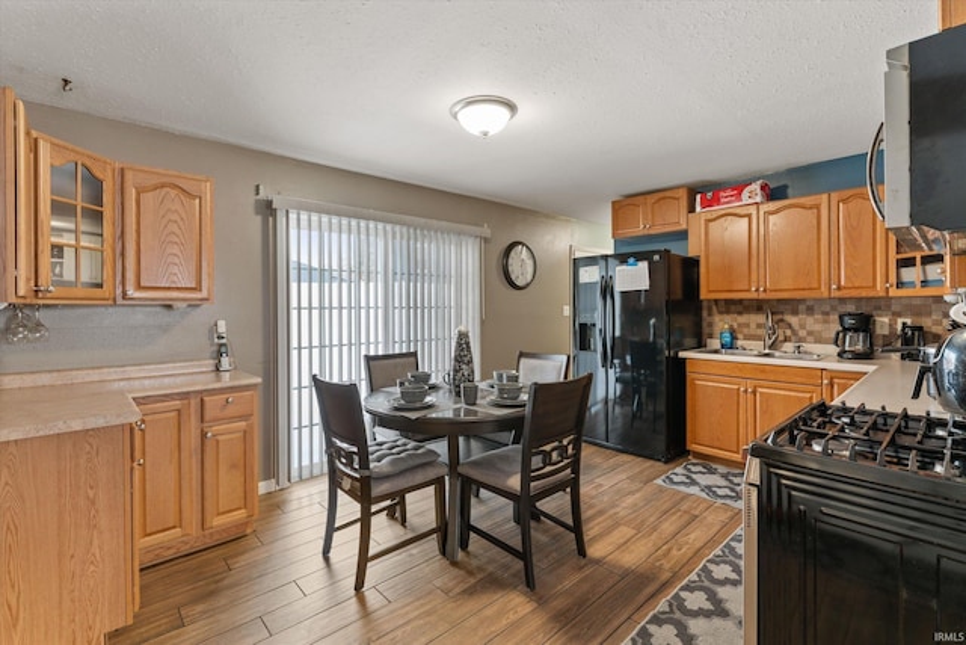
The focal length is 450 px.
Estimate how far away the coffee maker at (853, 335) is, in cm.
319.3
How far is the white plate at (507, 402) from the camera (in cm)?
227.1
